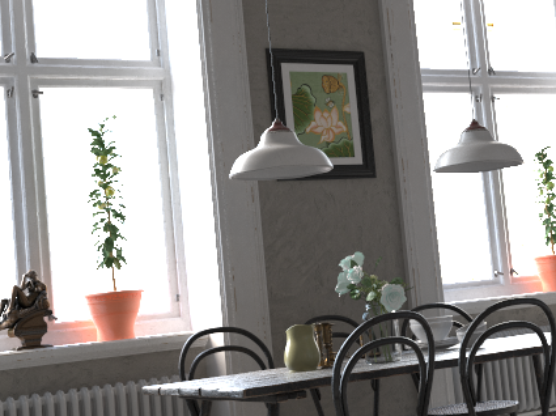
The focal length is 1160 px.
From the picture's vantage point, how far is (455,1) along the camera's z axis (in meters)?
10.8

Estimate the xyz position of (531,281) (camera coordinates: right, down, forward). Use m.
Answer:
(1.41, 0.42, 6.36)

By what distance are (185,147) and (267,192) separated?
0.45 metres

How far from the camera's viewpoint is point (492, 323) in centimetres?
602

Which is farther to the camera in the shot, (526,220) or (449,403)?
(526,220)

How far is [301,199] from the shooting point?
17.6 feet

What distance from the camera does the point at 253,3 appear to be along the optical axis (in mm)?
5386

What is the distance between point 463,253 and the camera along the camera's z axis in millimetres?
10512

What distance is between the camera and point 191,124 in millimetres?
5356

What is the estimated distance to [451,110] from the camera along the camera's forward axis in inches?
419

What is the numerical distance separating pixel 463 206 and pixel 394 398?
5.32 m

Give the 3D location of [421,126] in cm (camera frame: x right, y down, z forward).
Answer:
(71, -40, 568)

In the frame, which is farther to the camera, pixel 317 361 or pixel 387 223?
pixel 387 223

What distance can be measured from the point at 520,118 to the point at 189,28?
20.6 feet

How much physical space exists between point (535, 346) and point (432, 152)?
636 centimetres

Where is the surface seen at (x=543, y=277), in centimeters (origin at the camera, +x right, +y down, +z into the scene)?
(146, 39, 627)

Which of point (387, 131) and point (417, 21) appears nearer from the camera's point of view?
point (387, 131)

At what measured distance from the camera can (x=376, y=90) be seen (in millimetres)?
5619

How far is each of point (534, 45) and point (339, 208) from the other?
634 cm

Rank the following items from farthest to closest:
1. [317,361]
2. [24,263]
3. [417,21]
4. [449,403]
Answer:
[417,21], [449,403], [24,263], [317,361]

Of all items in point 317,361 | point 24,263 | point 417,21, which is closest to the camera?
point 317,361

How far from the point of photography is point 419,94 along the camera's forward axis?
18.7 ft

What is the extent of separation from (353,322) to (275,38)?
136 cm
